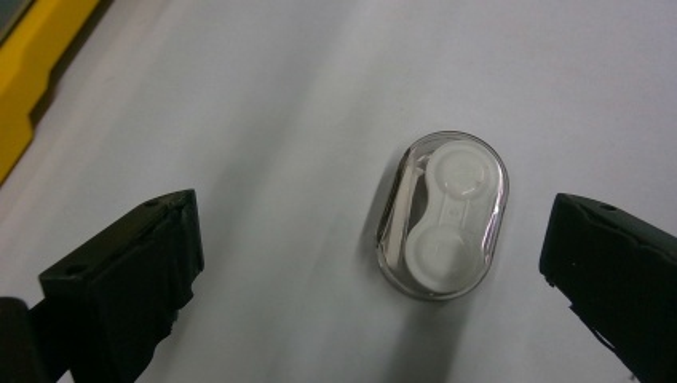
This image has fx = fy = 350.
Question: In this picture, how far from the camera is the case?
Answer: The z-distance from the camera to the case is 124 mm.

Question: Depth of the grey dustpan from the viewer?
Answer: I'd need a view that shows the grey dustpan, and this one doesn't.

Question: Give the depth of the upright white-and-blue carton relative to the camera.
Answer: I can't find the upright white-and-blue carton in this picture.

